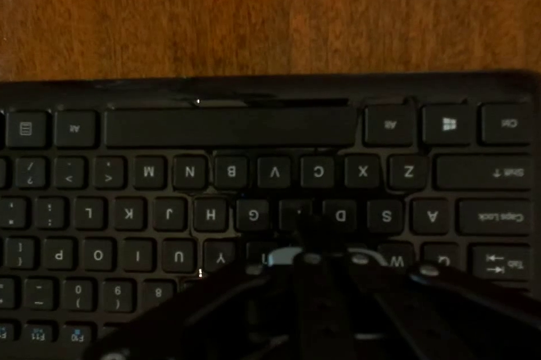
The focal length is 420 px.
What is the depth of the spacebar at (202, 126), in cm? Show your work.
Physical size ≈ 11.2 cm
Endpoints: (103, 127), (356, 126)
Apparent size = √((356 − 103)² + (127 − 126)²) = 253 px
Distance from the camera = focal length × physical size ÷ apparent size = 420 × 11.2 ÷ 253 = 18.6 cm
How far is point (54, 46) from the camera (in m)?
0.208
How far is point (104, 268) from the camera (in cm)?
19.1
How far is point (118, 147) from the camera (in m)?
0.190
